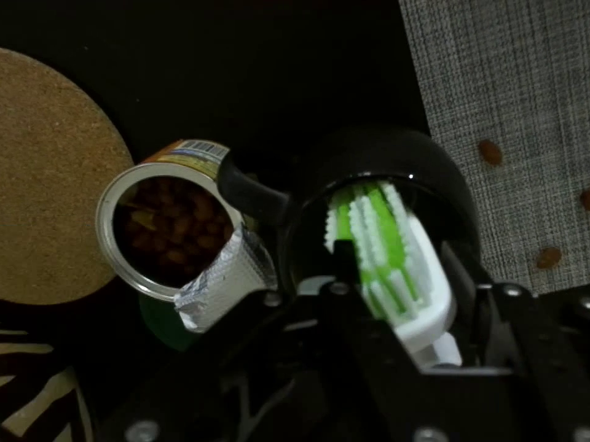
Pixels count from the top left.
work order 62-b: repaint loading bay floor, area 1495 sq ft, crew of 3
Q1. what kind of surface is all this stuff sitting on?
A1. a dark tabletop with mats

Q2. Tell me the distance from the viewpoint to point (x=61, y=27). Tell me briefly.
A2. I'd say 27.8 cm.

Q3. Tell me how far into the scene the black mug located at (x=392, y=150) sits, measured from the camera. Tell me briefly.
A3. Estimated at 18.7 cm.

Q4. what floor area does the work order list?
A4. 1495 sq ft

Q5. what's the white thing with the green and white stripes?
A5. it's a brush with green and white bristles.

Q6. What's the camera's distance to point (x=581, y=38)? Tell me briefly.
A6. Around 24.9 cm.

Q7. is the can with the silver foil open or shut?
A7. it's open, with the foil seal peeled back.

